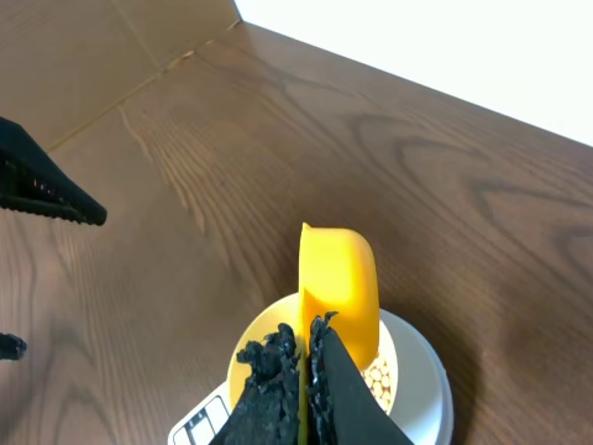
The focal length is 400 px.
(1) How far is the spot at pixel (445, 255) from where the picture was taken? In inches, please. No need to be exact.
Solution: Approximately 15 inches.
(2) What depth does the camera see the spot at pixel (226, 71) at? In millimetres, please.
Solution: Approximately 780 millimetres.
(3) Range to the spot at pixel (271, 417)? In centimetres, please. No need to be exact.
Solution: Approximately 6 centimetres.
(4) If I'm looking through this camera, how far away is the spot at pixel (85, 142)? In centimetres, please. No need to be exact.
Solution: Approximately 80 centimetres.
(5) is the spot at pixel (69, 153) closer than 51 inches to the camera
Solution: Yes.
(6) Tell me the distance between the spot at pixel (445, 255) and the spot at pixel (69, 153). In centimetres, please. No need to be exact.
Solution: Approximately 74 centimetres.
